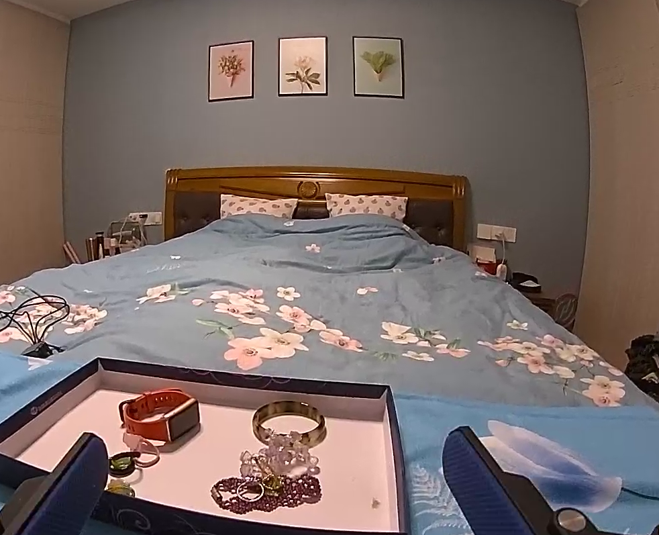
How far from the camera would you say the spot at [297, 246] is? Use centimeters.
191.7 centimeters
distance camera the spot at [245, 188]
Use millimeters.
2369 millimeters
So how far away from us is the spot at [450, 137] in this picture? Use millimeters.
2302 millimeters
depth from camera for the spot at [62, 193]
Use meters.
2.572 meters
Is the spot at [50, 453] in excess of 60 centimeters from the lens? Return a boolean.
false
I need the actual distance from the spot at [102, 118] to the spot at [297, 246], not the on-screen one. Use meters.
1.817 meters
